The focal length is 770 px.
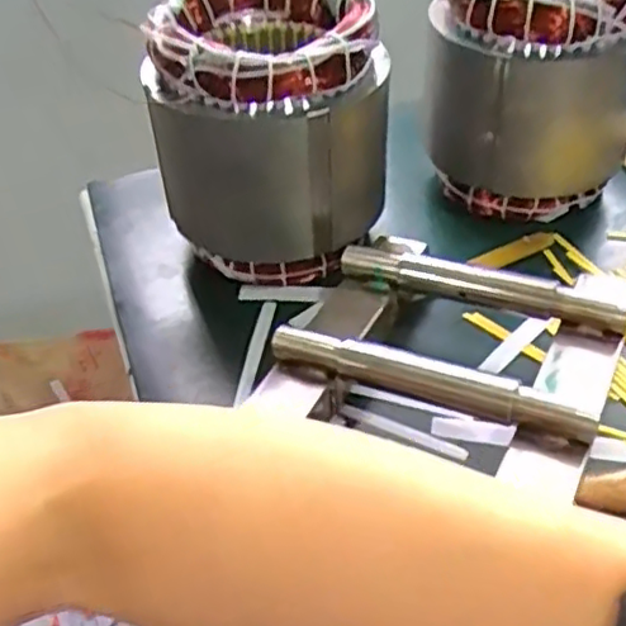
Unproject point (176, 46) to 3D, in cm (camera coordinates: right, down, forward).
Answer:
(-8.0, -15.6, 46.8)

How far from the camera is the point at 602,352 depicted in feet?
1.423

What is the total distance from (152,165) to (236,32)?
0.523ft

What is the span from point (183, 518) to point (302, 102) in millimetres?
320

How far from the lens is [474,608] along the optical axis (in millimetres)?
185

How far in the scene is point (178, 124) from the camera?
18.66 inches

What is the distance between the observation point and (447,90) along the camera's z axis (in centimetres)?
57.9

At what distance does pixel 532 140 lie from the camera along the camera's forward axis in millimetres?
555

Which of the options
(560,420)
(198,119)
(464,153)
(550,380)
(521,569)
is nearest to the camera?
(521,569)

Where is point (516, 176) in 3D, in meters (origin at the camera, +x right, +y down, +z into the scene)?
(0.150, -0.100, 0.572)

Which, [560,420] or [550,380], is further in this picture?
[550,380]

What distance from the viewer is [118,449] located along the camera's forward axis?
21.3cm

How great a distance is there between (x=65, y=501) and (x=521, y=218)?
0.460 metres

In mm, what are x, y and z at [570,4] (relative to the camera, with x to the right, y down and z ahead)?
(164, -195, 501)

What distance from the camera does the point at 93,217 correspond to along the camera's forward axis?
63.8 centimetres

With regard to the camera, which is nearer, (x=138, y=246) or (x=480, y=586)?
(x=480, y=586)

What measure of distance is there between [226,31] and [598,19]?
9.72 inches

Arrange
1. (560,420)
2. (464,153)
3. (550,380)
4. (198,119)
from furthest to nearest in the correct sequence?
(464,153) > (198,119) > (550,380) > (560,420)

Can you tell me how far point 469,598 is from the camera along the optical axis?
0.608 ft

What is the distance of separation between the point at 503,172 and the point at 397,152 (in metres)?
0.127

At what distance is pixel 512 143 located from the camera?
557 mm

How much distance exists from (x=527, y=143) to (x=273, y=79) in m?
0.206

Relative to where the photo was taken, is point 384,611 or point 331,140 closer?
point 384,611
